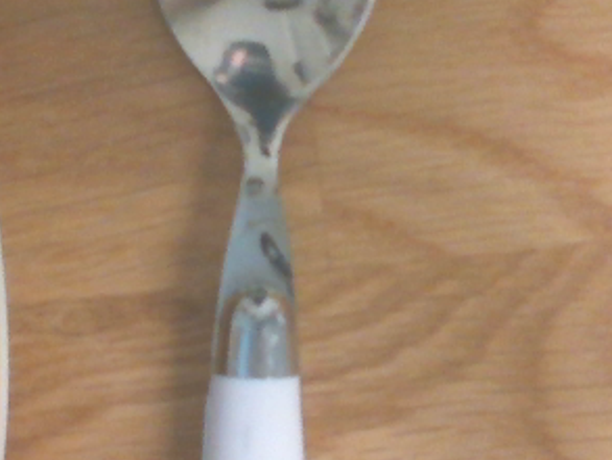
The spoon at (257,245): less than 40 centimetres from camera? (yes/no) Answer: Yes
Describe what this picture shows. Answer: A metal spoon with a white handle lies on a light brown wooden surface, with its ends cut off by the photo's edges.
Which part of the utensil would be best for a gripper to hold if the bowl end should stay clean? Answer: The handle
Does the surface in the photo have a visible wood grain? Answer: Yes, the surface shows a wood grain.
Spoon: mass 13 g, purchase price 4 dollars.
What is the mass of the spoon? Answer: 13 g
